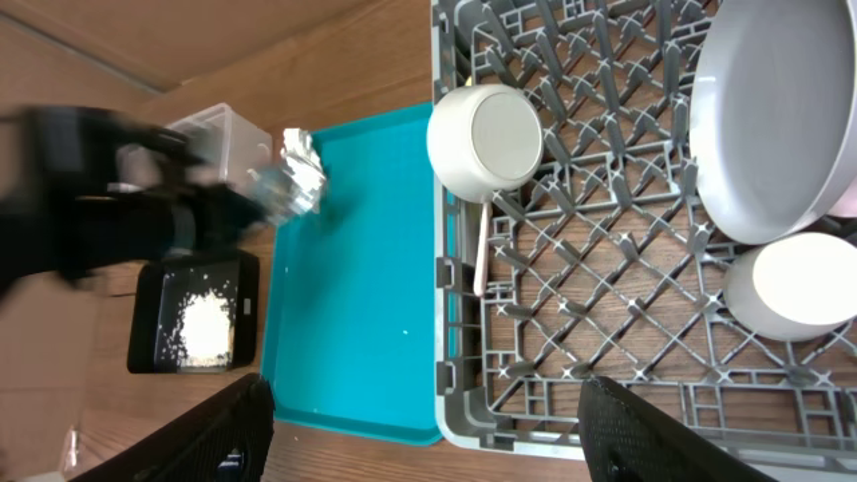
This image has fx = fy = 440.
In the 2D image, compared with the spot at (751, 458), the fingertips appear higher.
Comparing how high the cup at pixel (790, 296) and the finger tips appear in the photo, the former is higher.
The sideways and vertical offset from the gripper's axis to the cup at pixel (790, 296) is 22.5 centimeters to the right and 7.2 centimeters down.
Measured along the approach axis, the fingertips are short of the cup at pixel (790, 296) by 15.7 centimeters.
